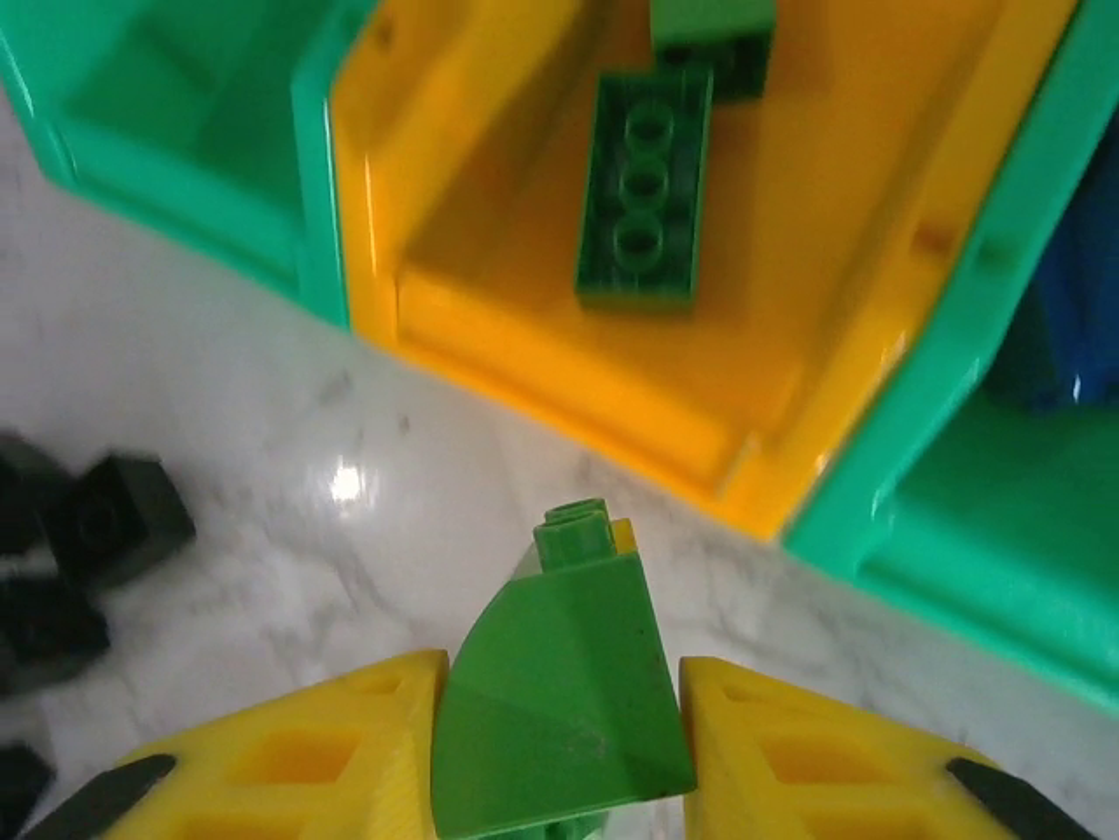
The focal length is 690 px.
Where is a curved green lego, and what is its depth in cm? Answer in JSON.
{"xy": [556, 727], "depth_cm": 7.8}
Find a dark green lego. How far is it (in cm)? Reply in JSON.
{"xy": [639, 249], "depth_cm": 18.1}
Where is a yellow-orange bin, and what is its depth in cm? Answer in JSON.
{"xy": [848, 179], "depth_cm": 19.4}
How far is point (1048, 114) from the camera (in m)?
0.112
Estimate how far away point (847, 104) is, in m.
0.197
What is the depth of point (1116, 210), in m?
0.142
